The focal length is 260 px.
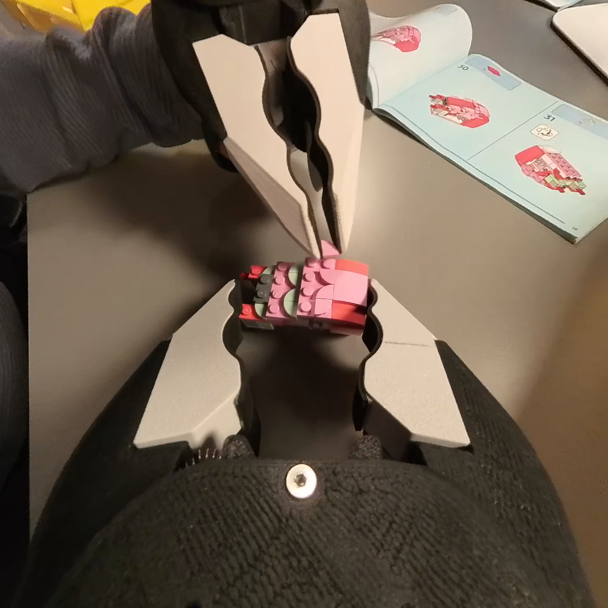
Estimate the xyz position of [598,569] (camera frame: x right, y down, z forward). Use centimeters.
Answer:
(12.4, 11.1, 10.7)

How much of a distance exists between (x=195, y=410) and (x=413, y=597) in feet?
0.18

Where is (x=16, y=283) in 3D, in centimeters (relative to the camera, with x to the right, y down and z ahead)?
(-32.8, -2.3, 29.1)

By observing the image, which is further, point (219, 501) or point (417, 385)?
point (417, 385)

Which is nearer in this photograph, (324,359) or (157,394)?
(157,394)

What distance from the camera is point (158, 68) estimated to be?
0.547 ft

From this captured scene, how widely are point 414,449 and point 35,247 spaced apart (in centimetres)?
29.4

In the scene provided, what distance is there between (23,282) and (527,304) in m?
0.48

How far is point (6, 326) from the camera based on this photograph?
0.837 feet

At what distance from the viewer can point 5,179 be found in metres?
0.21

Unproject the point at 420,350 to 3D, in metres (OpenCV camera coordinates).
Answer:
(0.039, 0.016, 0.086)

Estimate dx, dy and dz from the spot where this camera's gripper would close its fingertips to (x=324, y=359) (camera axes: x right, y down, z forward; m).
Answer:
(0.013, 0.047, -0.001)

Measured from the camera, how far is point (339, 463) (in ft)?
0.17

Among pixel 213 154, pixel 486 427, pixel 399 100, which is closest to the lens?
pixel 486 427

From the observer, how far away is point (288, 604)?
0.121ft

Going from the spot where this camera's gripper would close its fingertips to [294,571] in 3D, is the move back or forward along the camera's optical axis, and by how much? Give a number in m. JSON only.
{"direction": "back", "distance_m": 0.114}

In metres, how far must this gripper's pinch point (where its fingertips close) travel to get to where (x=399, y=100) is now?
0.21

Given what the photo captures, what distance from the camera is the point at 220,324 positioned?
0.322ft

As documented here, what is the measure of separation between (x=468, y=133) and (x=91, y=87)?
293mm

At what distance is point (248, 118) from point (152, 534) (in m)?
0.13

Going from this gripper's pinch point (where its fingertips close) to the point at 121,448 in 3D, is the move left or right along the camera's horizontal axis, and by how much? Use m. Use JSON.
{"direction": "left", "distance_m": 0.042}

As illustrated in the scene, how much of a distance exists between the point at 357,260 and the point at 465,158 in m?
0.13

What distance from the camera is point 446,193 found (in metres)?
0.20

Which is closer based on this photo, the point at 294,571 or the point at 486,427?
the point at 294,571

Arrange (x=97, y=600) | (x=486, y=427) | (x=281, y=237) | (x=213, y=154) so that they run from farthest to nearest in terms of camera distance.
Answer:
(x=281, y=237), (x=213, y=154), (x=486, y=427), (x=97, y=600)

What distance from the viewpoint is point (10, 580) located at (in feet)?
0.70

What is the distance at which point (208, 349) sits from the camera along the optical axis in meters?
0.09
